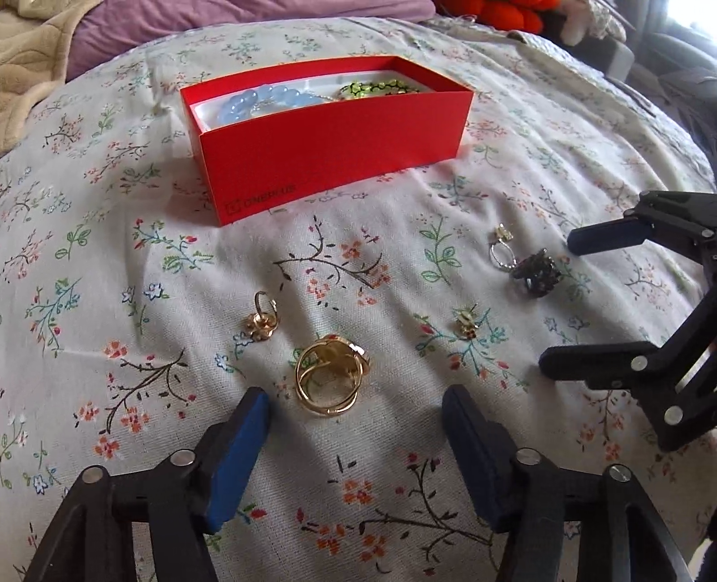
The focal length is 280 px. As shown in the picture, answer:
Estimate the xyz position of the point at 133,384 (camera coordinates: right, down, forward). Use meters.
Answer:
(-0.092, 0.034, 0.108)

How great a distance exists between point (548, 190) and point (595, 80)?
42.9 centimetres

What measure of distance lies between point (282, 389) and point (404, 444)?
5.0 cm

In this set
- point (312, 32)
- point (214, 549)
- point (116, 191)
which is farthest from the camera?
point (312, 32)

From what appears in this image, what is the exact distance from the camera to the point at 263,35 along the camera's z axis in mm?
313

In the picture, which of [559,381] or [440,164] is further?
[440,164]

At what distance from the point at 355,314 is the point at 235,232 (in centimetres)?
8.0

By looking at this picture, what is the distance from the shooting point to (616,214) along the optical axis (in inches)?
8.30

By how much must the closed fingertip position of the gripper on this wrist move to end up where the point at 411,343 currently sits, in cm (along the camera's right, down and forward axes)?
(2.2, -1.7, 0.6)

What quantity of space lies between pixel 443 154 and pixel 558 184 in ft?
0.334

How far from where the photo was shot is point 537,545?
1.78 inches

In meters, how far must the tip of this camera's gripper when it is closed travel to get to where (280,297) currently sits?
0.052

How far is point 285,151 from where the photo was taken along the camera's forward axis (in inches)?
6.12

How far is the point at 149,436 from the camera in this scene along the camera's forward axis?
0.098m

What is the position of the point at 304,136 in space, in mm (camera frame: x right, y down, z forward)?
(-28, -86, 155)

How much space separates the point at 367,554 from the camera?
0.083 m

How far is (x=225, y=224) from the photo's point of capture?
0.169 meters

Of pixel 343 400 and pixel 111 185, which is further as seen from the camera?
pixel 111 185

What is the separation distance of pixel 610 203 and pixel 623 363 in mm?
206

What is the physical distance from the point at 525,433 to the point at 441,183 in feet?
0.531

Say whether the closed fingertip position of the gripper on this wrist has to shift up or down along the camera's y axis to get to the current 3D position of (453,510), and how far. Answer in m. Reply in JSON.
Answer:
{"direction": "down", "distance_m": 0.038}

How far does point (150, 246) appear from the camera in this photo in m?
0.142

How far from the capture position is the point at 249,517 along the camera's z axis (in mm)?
87

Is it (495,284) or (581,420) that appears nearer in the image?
(581,420)

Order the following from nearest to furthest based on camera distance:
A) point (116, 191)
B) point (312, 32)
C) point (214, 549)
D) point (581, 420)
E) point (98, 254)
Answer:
point (214, 549), point (581, 420), point (98, 254), point (116, 191), point (312, 32)

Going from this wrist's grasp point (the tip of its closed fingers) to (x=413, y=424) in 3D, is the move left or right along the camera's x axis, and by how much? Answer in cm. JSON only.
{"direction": "right", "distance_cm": 2.0}

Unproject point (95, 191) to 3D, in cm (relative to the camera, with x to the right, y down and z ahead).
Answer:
(-18.9, -7.9, 17.0)
